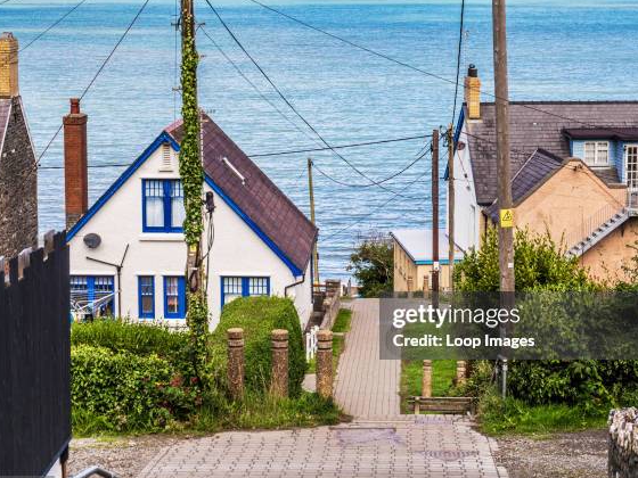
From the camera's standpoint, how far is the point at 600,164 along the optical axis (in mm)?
55362

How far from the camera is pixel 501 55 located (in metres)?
26.0

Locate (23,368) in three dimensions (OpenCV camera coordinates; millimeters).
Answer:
(-3706, 1621, 16838)

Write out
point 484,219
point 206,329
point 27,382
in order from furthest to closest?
point 484,219, point 206,329, point 27,382

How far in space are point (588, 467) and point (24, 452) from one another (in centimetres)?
959

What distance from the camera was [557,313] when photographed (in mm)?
25493

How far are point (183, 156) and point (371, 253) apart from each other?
49728 millimetres

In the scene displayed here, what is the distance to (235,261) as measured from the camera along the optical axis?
1644 inches

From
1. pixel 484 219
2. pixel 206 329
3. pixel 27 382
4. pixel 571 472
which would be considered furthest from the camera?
pixel 484 219

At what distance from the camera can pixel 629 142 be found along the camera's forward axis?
5430 cm

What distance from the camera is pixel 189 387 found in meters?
25.1

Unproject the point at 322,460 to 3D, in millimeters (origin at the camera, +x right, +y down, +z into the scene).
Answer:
(66, 3689, 22377)

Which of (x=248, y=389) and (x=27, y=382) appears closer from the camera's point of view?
(x=27, y=382)

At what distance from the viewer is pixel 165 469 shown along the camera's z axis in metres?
21.9

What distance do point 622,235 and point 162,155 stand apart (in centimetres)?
1581

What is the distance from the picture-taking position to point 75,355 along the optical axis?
25.0m

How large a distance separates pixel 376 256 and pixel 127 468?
173 feet

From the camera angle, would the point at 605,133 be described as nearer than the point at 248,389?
No

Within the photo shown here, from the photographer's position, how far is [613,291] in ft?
84.2

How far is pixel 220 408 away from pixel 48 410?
6.98 m

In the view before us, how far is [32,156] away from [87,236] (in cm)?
898

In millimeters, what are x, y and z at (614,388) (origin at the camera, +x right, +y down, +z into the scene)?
(5493, 2784, 24979)

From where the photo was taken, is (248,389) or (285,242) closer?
(248,389)
